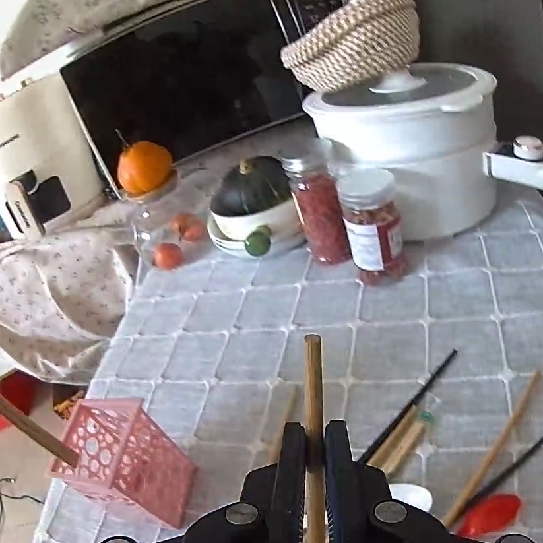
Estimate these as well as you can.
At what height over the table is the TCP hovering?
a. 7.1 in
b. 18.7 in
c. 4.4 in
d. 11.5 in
a
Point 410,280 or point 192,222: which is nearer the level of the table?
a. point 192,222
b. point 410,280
b
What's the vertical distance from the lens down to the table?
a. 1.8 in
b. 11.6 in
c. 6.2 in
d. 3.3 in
b
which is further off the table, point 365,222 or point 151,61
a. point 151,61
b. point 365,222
a
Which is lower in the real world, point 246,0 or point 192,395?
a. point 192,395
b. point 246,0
a
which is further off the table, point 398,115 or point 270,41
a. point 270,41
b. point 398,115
a
